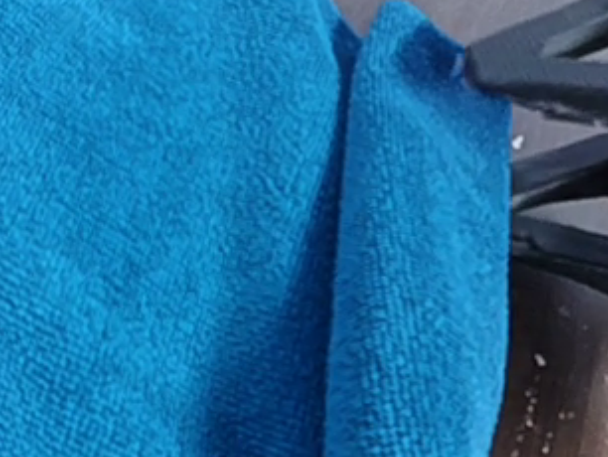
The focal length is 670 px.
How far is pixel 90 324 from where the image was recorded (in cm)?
9.4

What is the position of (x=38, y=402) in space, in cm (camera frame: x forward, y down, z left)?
(8.5, 2.3, 3.7)

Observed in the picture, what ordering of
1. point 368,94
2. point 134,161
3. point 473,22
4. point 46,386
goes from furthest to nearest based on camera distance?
point 473,22 > point 368,94 > point 134,161 > point 46,386

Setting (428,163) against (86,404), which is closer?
(86,404)

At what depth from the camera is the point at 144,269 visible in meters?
0.103

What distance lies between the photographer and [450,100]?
0.149m

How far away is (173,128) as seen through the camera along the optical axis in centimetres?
11.9

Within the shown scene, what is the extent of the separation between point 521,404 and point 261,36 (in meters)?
0.102

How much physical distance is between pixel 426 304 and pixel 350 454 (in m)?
0.029

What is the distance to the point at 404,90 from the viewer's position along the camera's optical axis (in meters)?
0.144

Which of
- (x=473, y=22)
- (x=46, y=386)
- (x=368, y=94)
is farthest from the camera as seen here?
(x=473, y=22)

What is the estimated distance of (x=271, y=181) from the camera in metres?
0.124

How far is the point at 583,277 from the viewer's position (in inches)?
5.94

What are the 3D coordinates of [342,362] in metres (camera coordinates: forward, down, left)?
(0.100, 0.020, -0.006)

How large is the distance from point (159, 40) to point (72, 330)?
0.062 metres

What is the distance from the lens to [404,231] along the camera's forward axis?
4.55 inches

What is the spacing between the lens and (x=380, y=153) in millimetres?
128

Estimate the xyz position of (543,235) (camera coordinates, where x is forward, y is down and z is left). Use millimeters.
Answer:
(150, 1, -56)

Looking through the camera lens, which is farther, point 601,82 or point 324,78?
point 324,78

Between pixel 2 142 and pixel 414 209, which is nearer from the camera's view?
pixel 2 142

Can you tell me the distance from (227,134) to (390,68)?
0.146 ft

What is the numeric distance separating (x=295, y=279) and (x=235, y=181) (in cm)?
2.1

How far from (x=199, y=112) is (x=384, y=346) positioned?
57 mm
